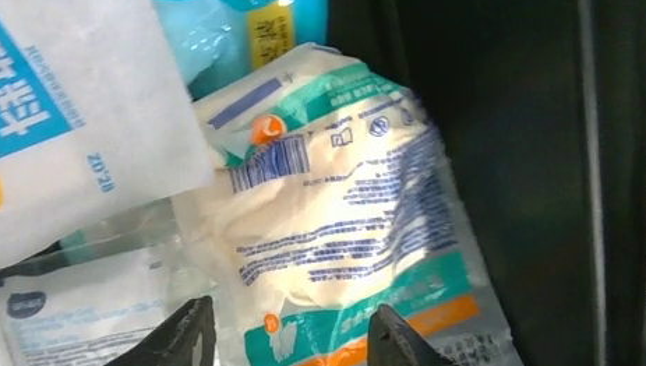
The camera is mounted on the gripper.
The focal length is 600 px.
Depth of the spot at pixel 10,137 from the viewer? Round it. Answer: The depth is 12 cm.
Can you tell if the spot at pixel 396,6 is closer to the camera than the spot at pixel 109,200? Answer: No
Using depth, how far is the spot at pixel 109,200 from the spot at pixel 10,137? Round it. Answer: Best guess: 2 cm.
